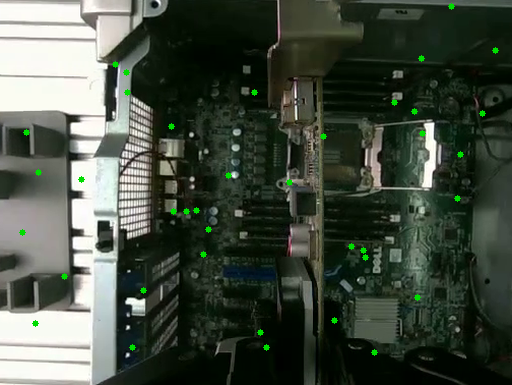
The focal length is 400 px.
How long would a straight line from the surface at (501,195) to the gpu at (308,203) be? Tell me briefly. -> 338 mm or so.
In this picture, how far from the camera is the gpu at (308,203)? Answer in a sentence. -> It's about 143 mm away.
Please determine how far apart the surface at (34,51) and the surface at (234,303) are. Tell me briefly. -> roughly 335 mm
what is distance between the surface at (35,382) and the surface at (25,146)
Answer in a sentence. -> It comes to 250 mm.
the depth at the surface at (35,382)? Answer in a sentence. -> It's roughly 433 mm from the lens.
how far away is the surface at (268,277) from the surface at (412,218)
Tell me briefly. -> Somewhere around 153 mm.
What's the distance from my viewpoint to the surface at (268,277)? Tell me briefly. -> Approximately 395 mm.
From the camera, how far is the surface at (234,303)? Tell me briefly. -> 399 mm.
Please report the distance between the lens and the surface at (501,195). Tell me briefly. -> 391 mm, roughly.
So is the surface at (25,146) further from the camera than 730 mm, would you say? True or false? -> false
